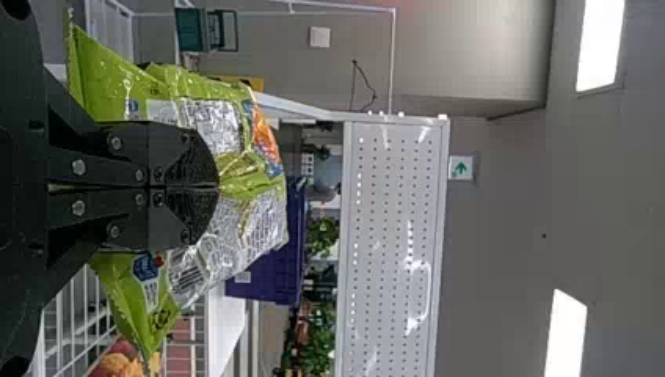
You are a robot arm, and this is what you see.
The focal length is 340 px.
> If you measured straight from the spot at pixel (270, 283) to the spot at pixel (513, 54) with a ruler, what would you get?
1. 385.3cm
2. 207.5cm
2
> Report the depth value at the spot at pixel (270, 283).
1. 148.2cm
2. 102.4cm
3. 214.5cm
1
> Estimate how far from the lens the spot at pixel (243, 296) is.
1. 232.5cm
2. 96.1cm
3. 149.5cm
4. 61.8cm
3
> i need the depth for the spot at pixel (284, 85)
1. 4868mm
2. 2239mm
2
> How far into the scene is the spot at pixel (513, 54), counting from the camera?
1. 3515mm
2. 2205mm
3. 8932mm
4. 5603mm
2
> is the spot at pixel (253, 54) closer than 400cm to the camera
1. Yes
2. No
1
